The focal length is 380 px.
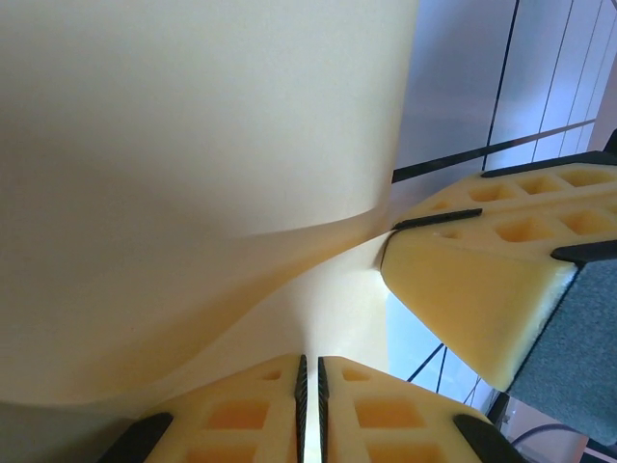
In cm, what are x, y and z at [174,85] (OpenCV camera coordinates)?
(-1.9, -2.1, 5.5)

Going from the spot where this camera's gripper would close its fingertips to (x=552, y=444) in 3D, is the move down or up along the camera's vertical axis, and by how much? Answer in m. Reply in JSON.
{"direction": "down", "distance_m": 0.193}

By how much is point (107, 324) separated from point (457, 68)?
0.409ft

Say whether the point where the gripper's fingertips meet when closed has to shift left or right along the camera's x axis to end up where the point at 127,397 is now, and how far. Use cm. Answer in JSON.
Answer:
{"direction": "left", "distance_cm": 3.1}

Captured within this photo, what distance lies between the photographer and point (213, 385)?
75mm

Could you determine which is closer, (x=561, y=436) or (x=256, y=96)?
(x=256, y=96)

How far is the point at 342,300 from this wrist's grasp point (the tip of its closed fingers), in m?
0.021

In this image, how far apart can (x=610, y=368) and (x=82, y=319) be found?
0.101 meters

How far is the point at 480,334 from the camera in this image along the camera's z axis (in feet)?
0.280

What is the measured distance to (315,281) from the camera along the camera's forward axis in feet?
0.308

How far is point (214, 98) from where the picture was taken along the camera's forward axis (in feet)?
0.197

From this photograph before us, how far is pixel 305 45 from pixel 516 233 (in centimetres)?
6.5

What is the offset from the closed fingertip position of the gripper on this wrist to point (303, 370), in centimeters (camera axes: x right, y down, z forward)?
(-0.2, -0.5, -1.1)

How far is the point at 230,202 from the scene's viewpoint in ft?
0.224

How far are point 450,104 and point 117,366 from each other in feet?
0.402

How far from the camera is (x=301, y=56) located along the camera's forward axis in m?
0.071

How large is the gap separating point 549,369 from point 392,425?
0.127 ft

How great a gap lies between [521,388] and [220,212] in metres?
0.077

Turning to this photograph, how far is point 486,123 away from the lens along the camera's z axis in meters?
0.161

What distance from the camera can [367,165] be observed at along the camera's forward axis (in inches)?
3.83

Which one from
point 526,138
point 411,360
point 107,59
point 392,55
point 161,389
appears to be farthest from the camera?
point 526,138

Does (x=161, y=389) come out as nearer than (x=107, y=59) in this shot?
No

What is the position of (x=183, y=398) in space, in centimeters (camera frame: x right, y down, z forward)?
(-2.3, 3.0, 6.9)

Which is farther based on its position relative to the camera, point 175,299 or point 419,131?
point 419,131

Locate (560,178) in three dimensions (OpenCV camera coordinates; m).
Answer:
(0.070, -0.015, 0.104)

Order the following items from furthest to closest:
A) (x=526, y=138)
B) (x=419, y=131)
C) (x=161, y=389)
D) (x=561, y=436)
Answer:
1. (x=561, y=436)
2. (x=526, y=138)
3. (x=419, y=131)
4. (x=161, y=389)

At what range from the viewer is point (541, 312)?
0.076 m
